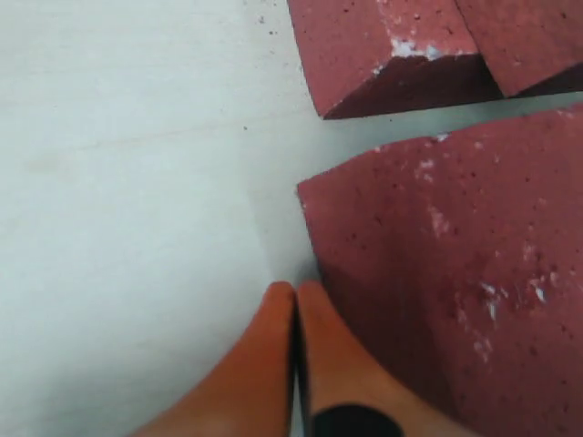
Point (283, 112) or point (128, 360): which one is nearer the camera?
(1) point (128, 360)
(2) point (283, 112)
(1) point (128, 360)
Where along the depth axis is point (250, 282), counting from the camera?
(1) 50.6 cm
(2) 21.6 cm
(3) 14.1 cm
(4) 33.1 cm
(3) 14.1 cm
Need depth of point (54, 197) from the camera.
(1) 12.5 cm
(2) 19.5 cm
(1) 12.5 cm
